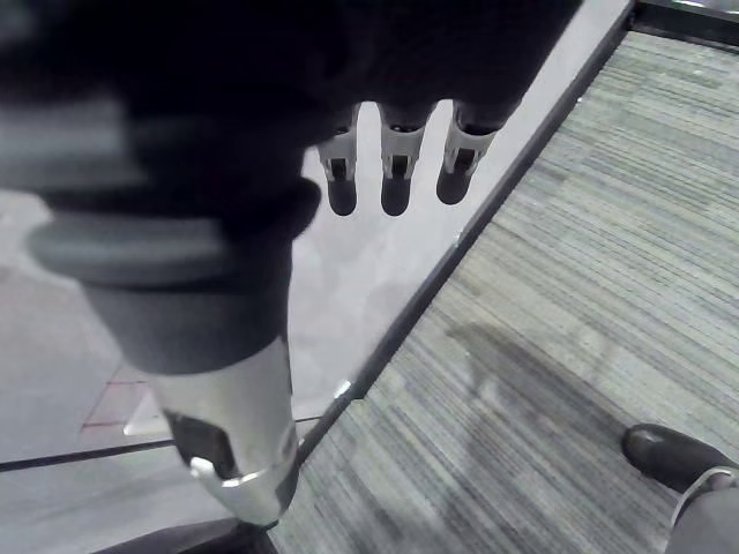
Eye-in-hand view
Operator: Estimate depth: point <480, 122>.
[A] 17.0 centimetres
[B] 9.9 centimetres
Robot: B
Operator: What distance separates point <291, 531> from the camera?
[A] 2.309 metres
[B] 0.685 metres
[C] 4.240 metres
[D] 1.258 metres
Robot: B
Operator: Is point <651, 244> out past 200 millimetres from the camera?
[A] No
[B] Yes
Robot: B
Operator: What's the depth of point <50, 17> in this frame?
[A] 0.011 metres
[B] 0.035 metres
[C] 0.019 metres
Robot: B
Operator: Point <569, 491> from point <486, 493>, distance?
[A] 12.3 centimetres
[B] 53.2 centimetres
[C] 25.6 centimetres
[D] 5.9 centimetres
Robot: A
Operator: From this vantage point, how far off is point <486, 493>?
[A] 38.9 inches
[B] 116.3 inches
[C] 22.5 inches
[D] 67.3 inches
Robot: C
